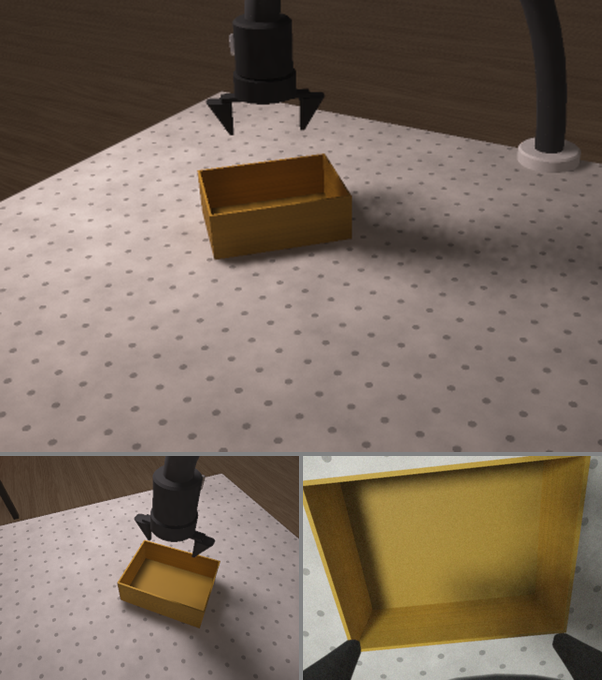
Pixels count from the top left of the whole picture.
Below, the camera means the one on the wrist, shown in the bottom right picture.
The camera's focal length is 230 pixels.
### Estimate how far from the lens the spot at column 329, row 618 is.
About 24.5 cm

### Depth reading at the spot at column 584, row 532?
About 22.5 cm

### distance from camera to the bin at column 450, row 549?
About 22.0 cm

### How far into the scene is the spot at column 491, row 668, counting from the camera?
About 28.7 cm

### The spot at column 506, row 661 — depth?
About 28.4 cm

### What's the camera depth reading for the spot at column 586, row 561?
About 23.7 cm

### What distance separates the spot at column 506, row 661 from the bin at column 450, row 549?
About 16.0 cm

### what depth is the spot at column 446, row 482 at
About 19.6 cm

